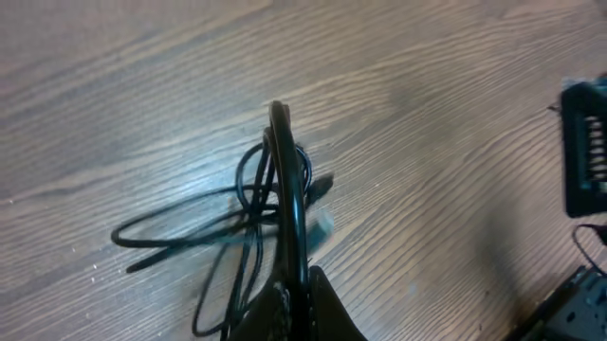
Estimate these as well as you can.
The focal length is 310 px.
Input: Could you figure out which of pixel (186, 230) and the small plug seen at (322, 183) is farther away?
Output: small plug seen at (322, 183)
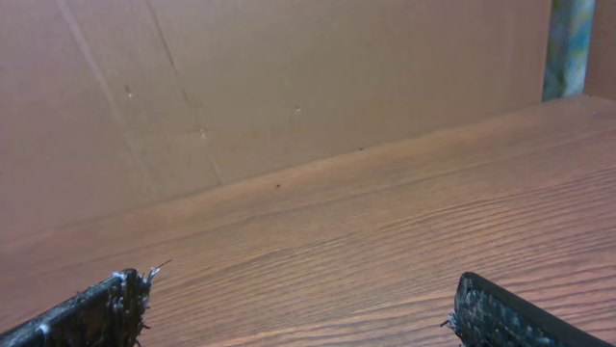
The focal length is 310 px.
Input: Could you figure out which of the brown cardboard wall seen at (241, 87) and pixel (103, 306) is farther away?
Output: brown cardboard wall seen at (241, 87)
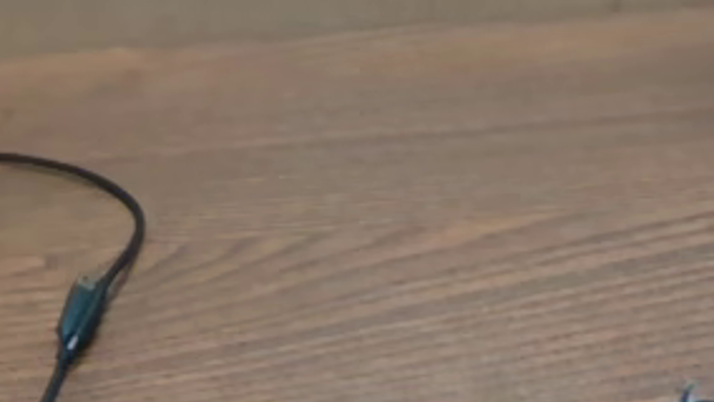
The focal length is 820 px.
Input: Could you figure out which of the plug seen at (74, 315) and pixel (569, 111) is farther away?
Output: pixel (569, 111)
